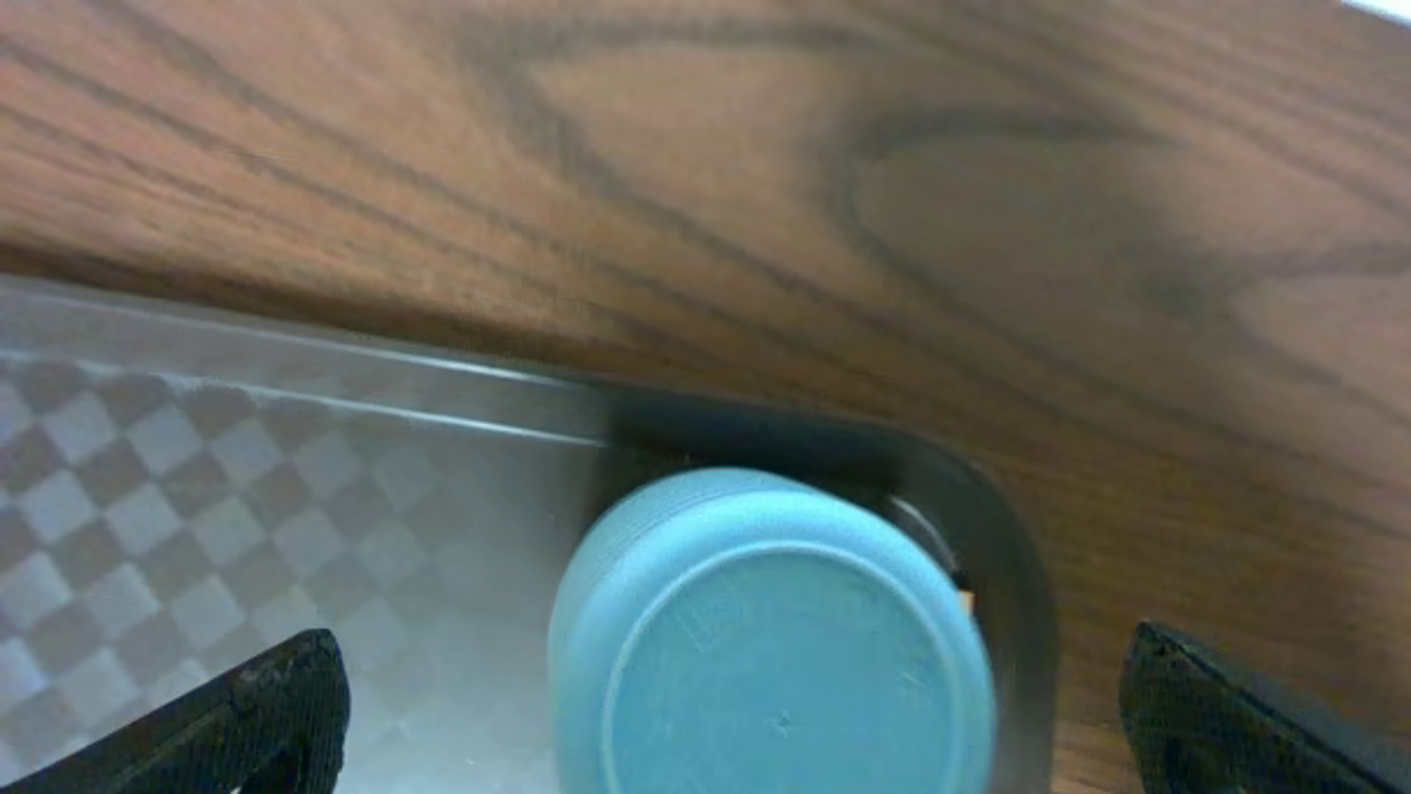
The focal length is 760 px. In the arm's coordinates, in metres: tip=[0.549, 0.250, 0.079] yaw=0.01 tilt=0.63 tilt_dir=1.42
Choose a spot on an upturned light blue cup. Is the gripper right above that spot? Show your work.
Upturned light blue cup: pixel (781, 678)
Spot straight below the gripper: (736, 693)
Error right in the image ~ 0.005 m
Error up in the image ~ 0.002 m
Image right, in the arm's axes = (cos(yaw), sin(yaw)) = (cos(0.01), sin(0.01)) = (1.000, 0.010)
Image up, in the arm's axes = (-sin(yaw), cos(yaw)) = (-0.010, 1.000)
Move = error right * image right + error up * image up = 0.005 * (1.000, 0.010) + 0.002 * (-0.010, 1.000) = (0.005, 0.002) m
Target = tip + move = (0.549, 0.250) + (0.005, 0.002) = (0.554, 0.252) m
Distance to move = sqrt(0.005**2 + 0.002**2) = 0.005 m
Lined up (within 0.02 m)? 0.005 < 0.02, so yes
